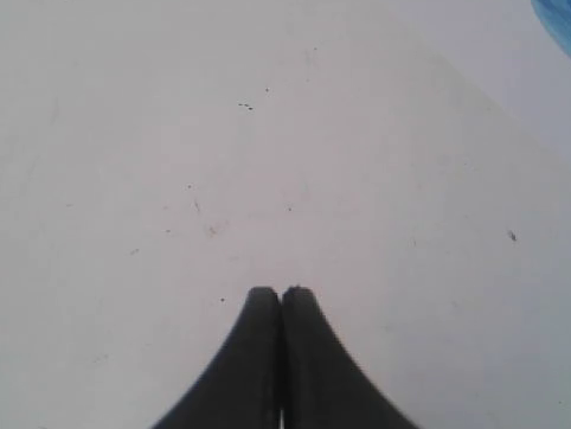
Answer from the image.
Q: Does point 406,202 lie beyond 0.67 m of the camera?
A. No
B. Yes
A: A
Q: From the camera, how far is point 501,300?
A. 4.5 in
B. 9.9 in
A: B
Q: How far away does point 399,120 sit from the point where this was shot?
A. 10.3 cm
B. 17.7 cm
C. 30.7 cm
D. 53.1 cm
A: C
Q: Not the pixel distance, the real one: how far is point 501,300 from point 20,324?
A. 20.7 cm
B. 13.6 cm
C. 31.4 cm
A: A
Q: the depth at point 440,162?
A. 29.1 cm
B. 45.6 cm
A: A
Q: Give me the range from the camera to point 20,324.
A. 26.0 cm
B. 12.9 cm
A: A
